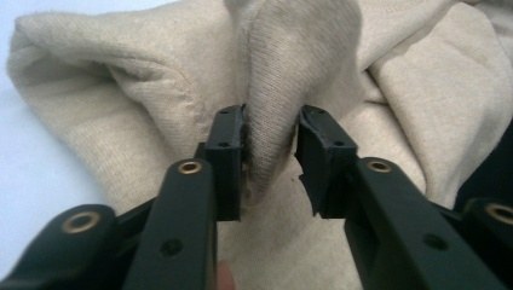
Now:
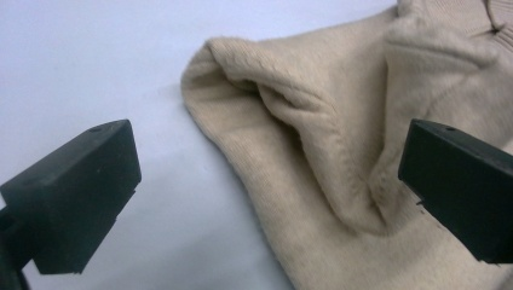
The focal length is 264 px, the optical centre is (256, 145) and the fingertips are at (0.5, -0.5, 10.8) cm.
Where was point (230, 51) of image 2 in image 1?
[44, 27]
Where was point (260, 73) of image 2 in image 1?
[87, 48]
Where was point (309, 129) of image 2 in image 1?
[151, 100]
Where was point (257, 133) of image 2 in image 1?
[112, 120]
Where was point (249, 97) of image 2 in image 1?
[110, 83]
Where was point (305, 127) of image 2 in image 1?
[147, 99]
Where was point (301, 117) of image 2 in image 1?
[141, 89]
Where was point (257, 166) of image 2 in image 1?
[105, 155]
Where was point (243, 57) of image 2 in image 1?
[61, 32]
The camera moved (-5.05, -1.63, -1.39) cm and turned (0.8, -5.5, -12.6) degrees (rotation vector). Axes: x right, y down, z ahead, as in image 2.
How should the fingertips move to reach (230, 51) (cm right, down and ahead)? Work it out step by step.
Same point in image 1: (44, 27)
Lens distortion: small
Without the rotation = (44, 27) rotated by (-0.8, 5.5, 12.6) degrees = (111, 1)
Disparity in x = 111 - 230 = -119 px
Pixels from centre = 111 - 256 = -145 px
Depth = (focal length · move right - pixels from centre · move ahead) / disparity = (264 · (-5.05) - (-145) · (-1.39)) / (-119) = (-1333.2 - 201.55) / (-119) = -1534.75 / (-119) = 12.9 cm
Right of the camera = (x - centre x) · depth / focal length = (230 - 256) · 12.9 / 264 = -1.3 cm
Down from the camera = (y - centre y) · depth / focal length = (51 - 145) · 12.9 / 264 = -4.6 cm
Offset = (right, down, depth) - fingertips = (-1.3, -4.6, 12.9) - (0.5, -0.5, 10.8) = (-1.8, -4.1, 2.1) cm
If I closed now, would that point be between the fingertips? no
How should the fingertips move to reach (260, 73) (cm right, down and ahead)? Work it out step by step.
Same point in image 1: (87, 48)
Lens distortion: small
Without the rotation = (87, 48) rotated by (-0.8, 5.5, 12.6) degrees = (144, 27)
Disparity in x = 144 - 260 = -116 px
Pixels from centre = 144 - 256 = -112 px
Depth = (focal length · move right - pixels from centre · move ahead) / disparity = (264 · (-5.05) - (-112) · (-1.39)) / (-116) = (-1333.2 - 155.68) / (-116) = -1488.88 / (-116) = 12.8 cm
Right of the camera = (x - centre x) · depth / focal length = (260 - 256) · 12.8 / 264 = 0.2 cm
Down from the camera = (y - centre y) · depth / focal length = (73 - 145) · 12.8 / 264 = -3.5 cm
Offset = (right, down, depth) - fingertips = (0.2, -3.5, 12.8) - (0.5, -0.5, 10.8) = (-0.3, -3.0, 2.0) cm
If I closed now, would that point be between the fingertips? no
